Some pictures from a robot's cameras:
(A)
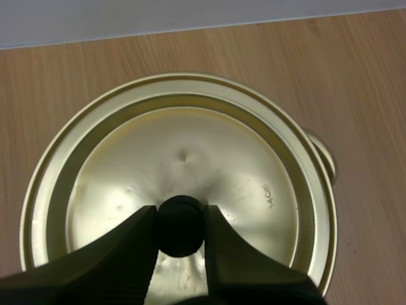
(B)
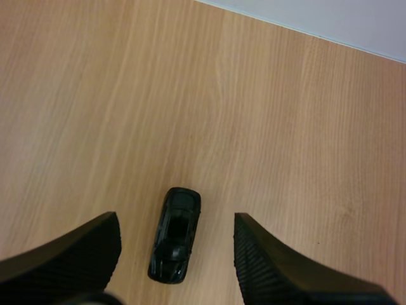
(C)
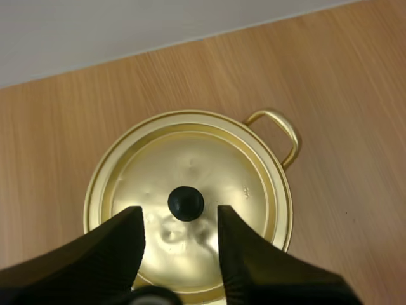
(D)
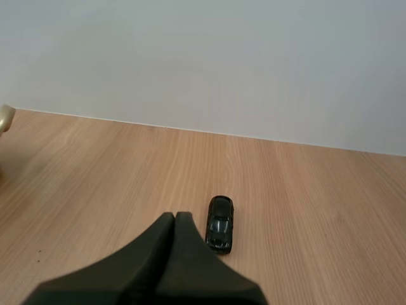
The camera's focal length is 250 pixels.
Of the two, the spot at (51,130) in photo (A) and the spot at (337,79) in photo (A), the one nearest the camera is the spot at (51,130) in photo (A).
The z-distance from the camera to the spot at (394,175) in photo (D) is 38.4 centimetres.
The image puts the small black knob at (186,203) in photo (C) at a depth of 18.9 centimetres.
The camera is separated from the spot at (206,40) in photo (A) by 26.5 centimetres.
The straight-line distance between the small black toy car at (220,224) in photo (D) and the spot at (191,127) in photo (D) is 22.7 centimetres.
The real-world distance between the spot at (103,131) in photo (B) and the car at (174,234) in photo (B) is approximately 9.9 centimetres.
